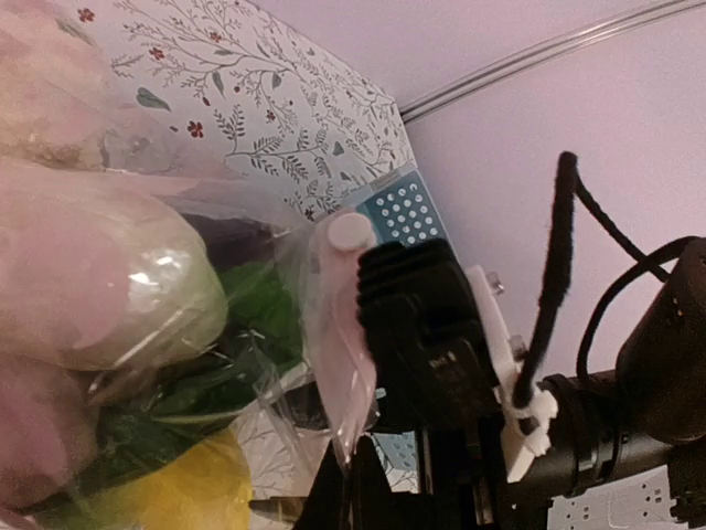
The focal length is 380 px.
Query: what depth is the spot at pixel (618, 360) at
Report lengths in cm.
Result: approximately 12.4 cm
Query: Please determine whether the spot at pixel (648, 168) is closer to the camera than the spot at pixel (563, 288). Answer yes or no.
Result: no
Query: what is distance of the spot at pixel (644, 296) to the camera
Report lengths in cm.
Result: approximately 51.9 cm
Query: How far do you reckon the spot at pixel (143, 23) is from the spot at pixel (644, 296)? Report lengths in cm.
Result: approximately 79.6 cm
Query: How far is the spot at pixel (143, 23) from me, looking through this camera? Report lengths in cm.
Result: approximately 25.3 cm
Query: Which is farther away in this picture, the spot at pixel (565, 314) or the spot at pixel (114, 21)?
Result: the spot at pixel (565, 314)
